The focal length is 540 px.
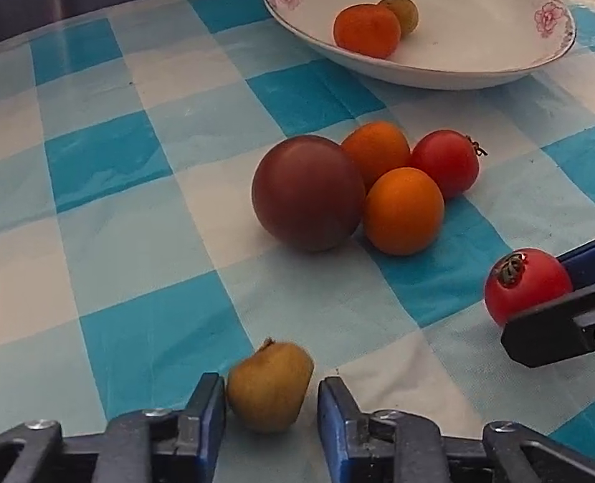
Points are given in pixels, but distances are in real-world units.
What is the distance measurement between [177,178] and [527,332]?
0.158 metres

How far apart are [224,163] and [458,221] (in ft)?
0.348

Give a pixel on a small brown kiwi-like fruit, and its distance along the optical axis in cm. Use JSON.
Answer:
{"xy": [269, 386], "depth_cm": 14.1}

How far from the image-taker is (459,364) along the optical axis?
175 millimetres

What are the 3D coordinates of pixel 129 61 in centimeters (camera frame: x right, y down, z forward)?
(-9.8, -10.8, 29.3)

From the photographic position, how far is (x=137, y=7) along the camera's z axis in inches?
13.14

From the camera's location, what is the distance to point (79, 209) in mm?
220

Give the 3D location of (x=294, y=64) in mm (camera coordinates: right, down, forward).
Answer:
(-1, -100, 290)

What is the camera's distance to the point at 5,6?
297 mm

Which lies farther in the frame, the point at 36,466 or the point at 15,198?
the point at 15,198

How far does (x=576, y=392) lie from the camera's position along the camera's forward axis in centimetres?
16.5

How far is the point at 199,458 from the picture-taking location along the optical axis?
0.326 ft

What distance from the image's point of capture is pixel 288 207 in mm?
187

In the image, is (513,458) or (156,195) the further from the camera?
(156,195)

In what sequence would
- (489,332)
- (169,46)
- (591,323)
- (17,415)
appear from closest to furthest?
1. (591,323)
2. (17,415)
3. (489,332)
4. (169,46)

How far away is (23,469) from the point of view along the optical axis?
0.071 m

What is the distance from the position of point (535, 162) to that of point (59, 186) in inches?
8.86

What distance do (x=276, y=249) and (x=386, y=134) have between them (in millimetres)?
65
